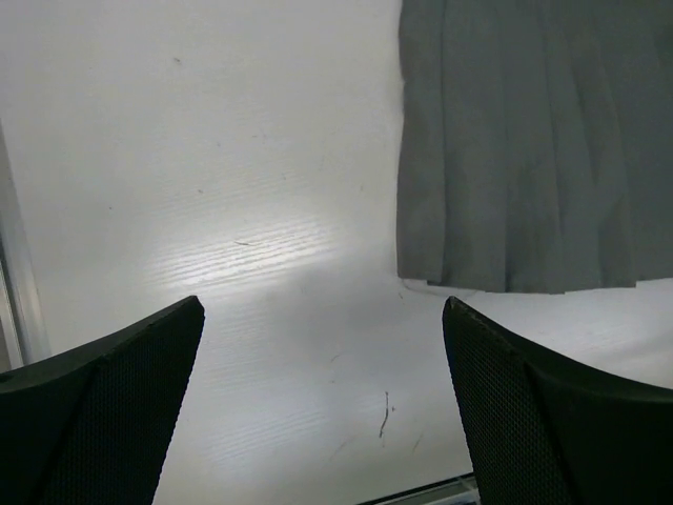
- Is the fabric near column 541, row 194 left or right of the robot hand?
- Right.
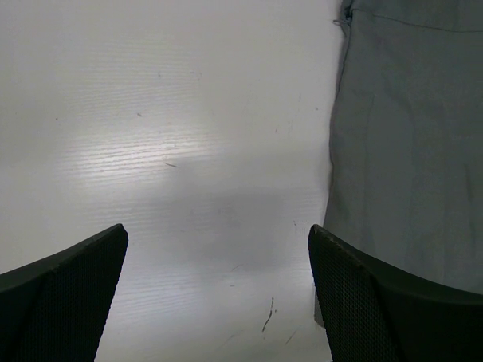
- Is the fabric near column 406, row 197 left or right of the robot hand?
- Right.
